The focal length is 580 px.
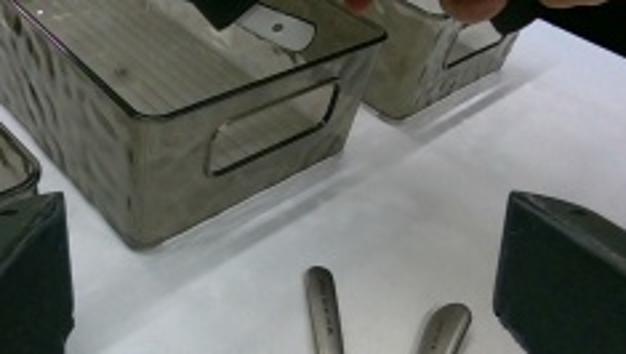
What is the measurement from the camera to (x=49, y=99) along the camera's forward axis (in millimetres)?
259

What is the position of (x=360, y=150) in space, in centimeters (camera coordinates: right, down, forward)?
(2.7, -1.6, 35.4)

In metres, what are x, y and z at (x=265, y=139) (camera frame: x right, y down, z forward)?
(-0.028, -0.021, 0.330)

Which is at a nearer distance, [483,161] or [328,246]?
[328,246]

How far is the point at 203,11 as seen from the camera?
265 millimetres

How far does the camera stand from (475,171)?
366 mm

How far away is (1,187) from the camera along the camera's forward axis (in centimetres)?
20.2

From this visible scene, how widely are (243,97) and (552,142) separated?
25.7 cm

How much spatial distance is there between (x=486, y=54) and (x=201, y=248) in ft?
0.867

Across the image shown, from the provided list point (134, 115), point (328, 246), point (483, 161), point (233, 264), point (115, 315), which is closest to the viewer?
point (134, 115)

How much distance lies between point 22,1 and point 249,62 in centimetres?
17.3

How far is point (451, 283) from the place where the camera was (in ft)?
0.948

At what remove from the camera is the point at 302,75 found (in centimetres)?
26.1

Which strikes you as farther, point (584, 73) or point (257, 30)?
point (584, 73)

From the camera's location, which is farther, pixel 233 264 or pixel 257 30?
pixel 257 30

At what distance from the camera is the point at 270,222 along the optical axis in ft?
0.955

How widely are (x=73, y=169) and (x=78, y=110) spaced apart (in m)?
0.040

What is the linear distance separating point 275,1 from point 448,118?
14.3cm

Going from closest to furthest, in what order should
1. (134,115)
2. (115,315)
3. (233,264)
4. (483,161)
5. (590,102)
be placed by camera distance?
1. (134,115)
2. (115,315)
3. (233,264)
4. (483,161)
5. (590,102)

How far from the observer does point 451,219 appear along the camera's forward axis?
0.326m

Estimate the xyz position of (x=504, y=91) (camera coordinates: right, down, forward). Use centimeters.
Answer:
(14.0, -6.3, 45.0)

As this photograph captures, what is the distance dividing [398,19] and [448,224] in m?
0.123

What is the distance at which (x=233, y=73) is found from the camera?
0.383 m
